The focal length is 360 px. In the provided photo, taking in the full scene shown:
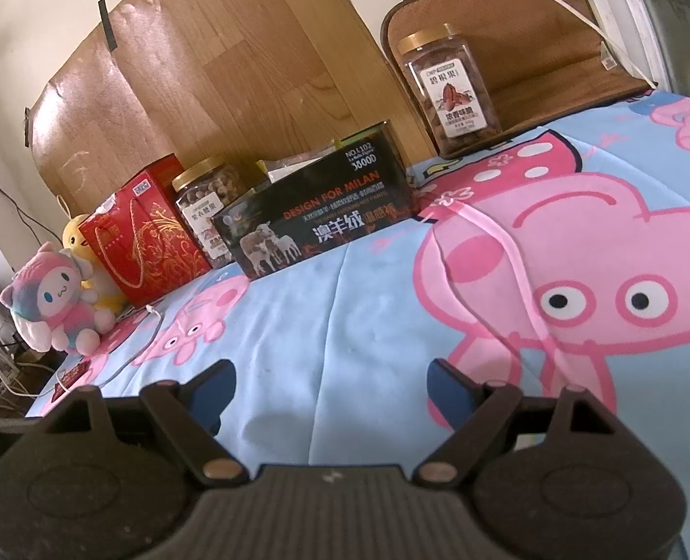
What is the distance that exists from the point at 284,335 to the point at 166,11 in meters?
0.582

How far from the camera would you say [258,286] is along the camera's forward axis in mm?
361

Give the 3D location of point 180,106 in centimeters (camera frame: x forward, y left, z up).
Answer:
(52.9, 27.9, 29.9)

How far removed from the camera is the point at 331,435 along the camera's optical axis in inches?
6.29

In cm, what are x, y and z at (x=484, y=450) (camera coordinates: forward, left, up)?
(6.2, -2.8, -3.3)

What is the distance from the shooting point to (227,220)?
350mm

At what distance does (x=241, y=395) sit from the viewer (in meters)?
0.218

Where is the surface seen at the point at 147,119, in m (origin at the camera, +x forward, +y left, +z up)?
(0.542, 0.354, 0.291)

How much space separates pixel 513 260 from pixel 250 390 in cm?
17.8

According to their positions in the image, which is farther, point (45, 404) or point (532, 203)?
point (45, 404)

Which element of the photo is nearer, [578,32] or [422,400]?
[422,400]

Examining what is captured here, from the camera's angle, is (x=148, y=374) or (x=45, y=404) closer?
(x=148, y=374)

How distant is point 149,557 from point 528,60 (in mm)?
619

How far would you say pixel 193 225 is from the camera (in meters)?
0.486

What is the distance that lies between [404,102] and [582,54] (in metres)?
0.320

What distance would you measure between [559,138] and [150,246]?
22.66 inches

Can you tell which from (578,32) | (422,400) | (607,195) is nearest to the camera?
(422,400)

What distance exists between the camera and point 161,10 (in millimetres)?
430

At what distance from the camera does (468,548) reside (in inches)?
1.50

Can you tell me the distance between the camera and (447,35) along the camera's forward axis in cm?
36.3

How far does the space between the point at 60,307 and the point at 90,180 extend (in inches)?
11.84

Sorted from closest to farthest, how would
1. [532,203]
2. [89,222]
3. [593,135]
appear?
[532,203]
[593,135]
[89,222]

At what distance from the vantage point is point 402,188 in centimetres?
30.8
